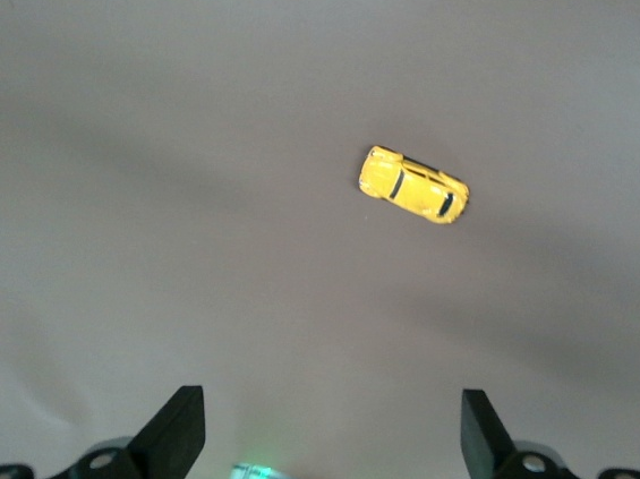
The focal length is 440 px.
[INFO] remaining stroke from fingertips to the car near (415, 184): 25.2 centimeters
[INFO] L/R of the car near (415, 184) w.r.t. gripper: right
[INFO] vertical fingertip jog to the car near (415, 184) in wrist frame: 8.1 centimeters up
